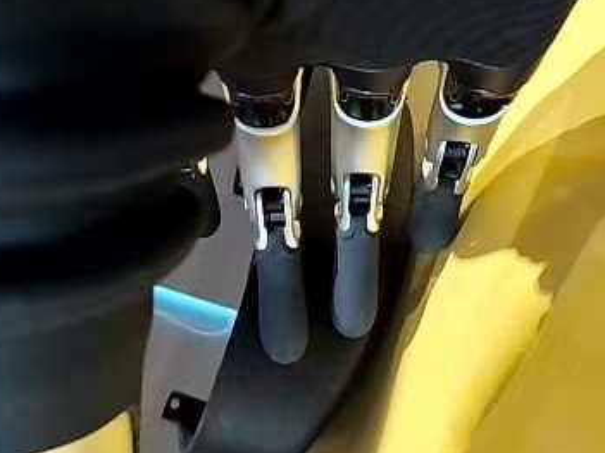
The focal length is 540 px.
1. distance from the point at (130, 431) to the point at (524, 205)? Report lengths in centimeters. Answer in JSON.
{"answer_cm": 9.6}
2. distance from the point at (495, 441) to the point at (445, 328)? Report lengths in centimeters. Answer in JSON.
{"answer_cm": 3.6}
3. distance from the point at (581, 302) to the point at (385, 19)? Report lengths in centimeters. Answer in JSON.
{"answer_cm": 6.0}
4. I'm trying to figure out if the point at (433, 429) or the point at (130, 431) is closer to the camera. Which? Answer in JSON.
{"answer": "point at (130, 431)"}
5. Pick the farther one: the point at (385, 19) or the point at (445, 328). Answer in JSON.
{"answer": "point at (445, 328)"}
